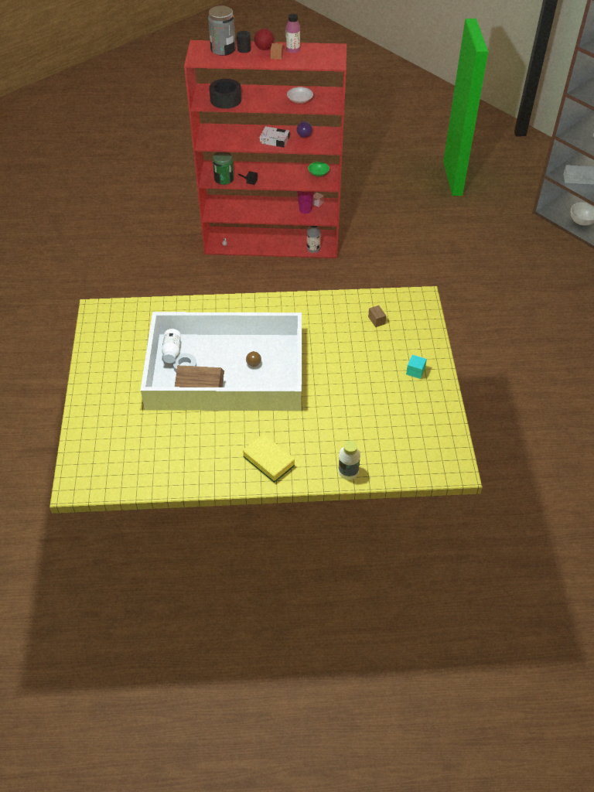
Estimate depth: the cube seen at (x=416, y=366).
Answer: 2.17 m.
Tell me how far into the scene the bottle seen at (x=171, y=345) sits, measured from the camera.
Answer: 2.19 m.
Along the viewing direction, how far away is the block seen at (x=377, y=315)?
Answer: 2.30 m.
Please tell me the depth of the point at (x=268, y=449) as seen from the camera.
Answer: 2.03 m.
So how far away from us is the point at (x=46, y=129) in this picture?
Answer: 4.05 m.
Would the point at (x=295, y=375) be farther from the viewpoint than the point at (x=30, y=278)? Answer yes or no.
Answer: No.
